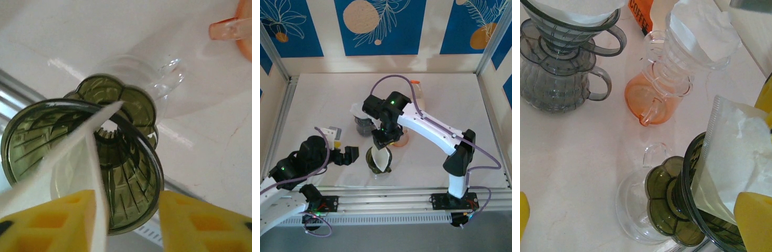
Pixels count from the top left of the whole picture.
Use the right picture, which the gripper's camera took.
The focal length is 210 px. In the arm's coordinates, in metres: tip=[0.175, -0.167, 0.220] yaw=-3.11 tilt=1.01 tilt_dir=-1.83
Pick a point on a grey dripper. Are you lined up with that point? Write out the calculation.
Grey dripper: pixel (565, 31)
Going straight down, the gripper lands at: (565, 225)
Offset right in the picture ≈ -0.043 m
Offset up in the picture ≈ 0.152 m
Picture right, in the arm's axes = (cos(yaw), sin(yaw)) = (cos(-3.11), sin(-3.11)) = (-1.000, -0.032)
Picture up, in the arm's axes = (-sin(yaw), cos(yaw)) = (0.032, -1.000)
Move = offset right * picture right + offset up * picture up = -0.043 * (-1.000, -0.032) + 0.152 * (0.032, -1.000) = (0.048, -0.151) m
Target = tip + move = (0.175, -0.167) + (0.048, -0.151) = (0.223, -0.318) m
Length of the move = sqrt(0.048^2 + (-0.151)^2) = 0.158 m
Lined up (within 0.02 m)? 0.158 >= 0.02, so no
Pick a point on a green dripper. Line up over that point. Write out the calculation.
Green dripper: pixel (670, 204)
Going straight down, the gripper lands at: (565, 225)
Offset right in the picture ≈ 0.095 m
Offset up in the picture ≈ 0.017 m
Picture right, in the arm's axes = (cos(yaw), sin(yaw)) = (cos(-3.11), sin(-3.11)) = (-1.000, -0.032)
Picture up, in the arm's axes = (-sin(yaw), cos(yaw)) = (0.032, -1.000)
Move = offset right * picture right + offset up * picture up = 0.095 * (-1.000, -0.032) + 0.017 * (0.032, -1.000) = (-0.094, -0.020) m
Target = tip + move = (0.175, -0.167) + (-0.094, -0.020) = (0.081, -0.187) m
Length of the move = sqrt((-0.094)^2 + (-0.020)^2) = 0.096 m
Lined up already (within 0.02 m)? 0.096 >= 0.02, so no
